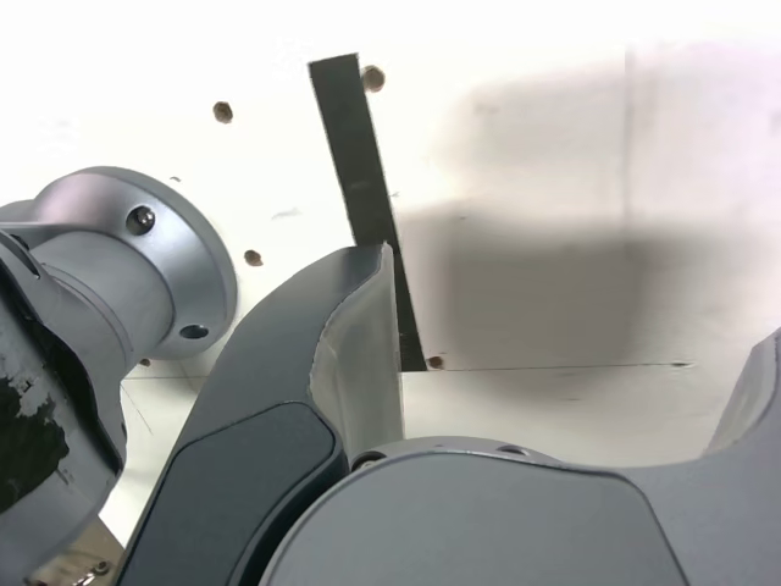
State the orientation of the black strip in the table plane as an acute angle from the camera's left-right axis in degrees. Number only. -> 77
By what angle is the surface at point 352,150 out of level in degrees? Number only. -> 0
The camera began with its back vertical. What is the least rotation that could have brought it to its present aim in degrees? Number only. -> 57
